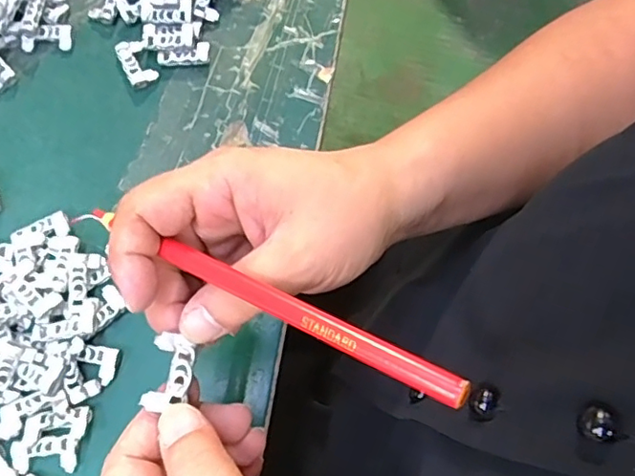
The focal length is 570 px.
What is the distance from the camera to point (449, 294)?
0.27m

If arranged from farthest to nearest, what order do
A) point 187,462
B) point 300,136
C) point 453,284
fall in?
point 300,136 → point 453,284 → point 187,462

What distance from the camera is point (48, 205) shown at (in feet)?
1.03

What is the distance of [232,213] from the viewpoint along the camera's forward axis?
0.714 ft

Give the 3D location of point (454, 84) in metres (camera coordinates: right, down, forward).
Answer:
(0.284, -0.318, 1.177)

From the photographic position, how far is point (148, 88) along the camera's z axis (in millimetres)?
336

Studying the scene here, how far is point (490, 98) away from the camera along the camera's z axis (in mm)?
271

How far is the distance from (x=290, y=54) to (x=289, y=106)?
0.04 m

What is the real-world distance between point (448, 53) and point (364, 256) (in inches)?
42.38

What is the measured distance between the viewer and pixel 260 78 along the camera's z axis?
33.8 cm

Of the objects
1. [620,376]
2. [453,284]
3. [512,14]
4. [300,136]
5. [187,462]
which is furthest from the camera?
[512,14]

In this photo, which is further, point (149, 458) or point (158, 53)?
point (158, 53)

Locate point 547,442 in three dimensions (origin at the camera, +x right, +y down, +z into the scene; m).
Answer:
(0.067, 0.059, 0.165)

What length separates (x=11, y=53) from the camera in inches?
13.51

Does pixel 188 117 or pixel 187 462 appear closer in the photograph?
pixel 187 462

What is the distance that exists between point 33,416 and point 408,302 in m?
0.20

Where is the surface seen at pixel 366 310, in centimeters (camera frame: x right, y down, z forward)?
(3.0, 4.4, 34.4)

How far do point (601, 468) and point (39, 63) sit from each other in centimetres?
35.0

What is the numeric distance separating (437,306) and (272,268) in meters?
0.10

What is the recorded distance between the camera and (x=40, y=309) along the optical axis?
0.927ft

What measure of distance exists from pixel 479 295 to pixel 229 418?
0.11 metres

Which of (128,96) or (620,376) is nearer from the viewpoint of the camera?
(620,376)

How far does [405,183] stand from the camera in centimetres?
23.3
